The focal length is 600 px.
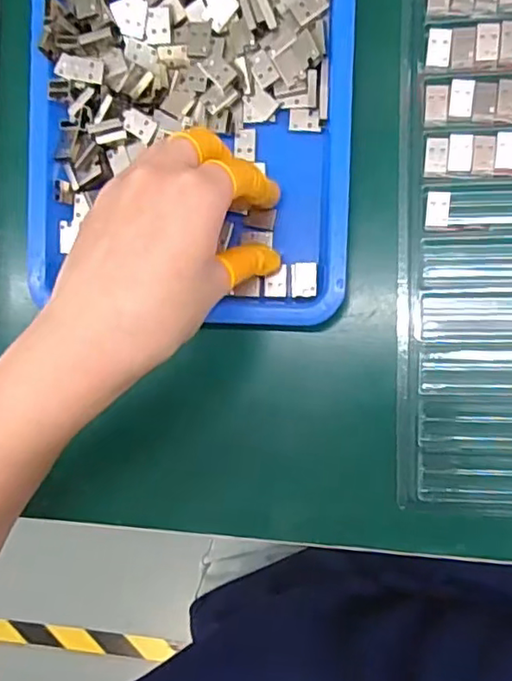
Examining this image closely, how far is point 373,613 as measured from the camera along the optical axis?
309 millimetres

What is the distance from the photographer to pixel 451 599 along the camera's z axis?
13.87 inches

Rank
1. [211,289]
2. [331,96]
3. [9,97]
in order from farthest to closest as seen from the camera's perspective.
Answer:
[9,97] → [331,96] → [211,289]

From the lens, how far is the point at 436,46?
321mm

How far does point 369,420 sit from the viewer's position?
331mm

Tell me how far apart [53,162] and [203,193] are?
13.7 cm

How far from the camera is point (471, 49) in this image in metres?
0.32

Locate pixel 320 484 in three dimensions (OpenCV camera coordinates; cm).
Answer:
(3.7, 8.2, 33.3)

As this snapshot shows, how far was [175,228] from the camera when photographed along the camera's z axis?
24.9cm

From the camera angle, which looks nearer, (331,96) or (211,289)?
(211,289)

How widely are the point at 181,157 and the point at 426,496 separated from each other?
0.21 metres

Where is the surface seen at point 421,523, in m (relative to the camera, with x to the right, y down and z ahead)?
(0.091, 0.101, 0.319)

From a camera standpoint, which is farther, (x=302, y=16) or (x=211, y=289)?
(x=302, y=16)

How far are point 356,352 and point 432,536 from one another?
11.0 cm

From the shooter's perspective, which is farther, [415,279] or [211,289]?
[415,279]

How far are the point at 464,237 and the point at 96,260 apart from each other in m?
0.19

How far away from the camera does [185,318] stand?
257 millimetres

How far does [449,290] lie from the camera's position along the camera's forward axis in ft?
1.05

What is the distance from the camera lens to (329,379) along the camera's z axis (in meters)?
0.34

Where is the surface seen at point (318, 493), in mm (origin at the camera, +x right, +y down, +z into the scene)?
(36, 87, 333)

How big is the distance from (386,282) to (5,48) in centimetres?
26.5

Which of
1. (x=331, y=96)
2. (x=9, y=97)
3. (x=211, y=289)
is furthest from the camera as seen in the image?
(x=9, y=97)

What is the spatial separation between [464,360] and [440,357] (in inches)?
0.53
